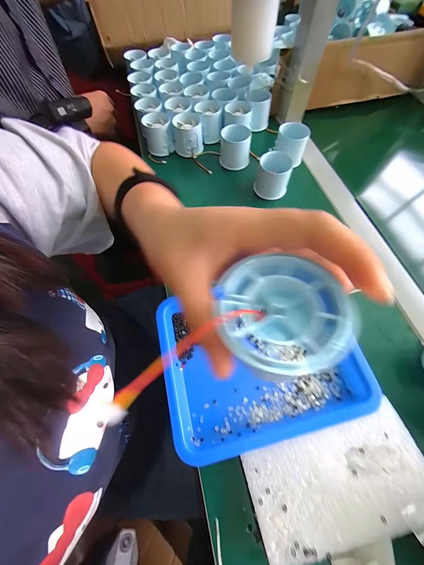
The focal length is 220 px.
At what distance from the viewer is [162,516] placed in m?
0.389

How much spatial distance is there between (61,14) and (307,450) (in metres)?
1.625

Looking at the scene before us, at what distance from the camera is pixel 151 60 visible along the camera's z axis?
500 mm

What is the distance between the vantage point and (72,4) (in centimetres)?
83.9

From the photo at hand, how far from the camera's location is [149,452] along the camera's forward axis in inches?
13.80

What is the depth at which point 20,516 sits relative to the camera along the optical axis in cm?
14.4

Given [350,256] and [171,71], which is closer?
[350,256]

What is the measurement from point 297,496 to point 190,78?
0.692 metres

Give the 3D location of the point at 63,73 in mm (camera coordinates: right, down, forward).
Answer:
(-330, -466, 483)

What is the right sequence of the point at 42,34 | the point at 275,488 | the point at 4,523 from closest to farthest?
1. the point at 4,523
2. the point at 275,488
3. the point at 42,34

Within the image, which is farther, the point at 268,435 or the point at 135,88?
the point at 135,88

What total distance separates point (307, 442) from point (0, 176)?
0.348 metres

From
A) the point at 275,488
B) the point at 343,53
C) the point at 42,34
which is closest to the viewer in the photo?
the point at 275,488

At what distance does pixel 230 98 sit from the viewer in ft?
1.421

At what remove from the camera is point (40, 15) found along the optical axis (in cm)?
46.0

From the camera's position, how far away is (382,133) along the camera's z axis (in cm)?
54.2

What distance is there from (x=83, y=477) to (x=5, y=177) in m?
0.249

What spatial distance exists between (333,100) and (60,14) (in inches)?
48.94

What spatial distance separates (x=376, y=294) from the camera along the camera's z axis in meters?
0.084

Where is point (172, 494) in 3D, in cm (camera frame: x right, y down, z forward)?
(-6.7, 36.4, 37.2)

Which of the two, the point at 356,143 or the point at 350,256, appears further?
the point at 356,143

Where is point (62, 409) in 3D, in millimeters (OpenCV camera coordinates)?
(-121, 103, 176)

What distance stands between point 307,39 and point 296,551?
66.0cm
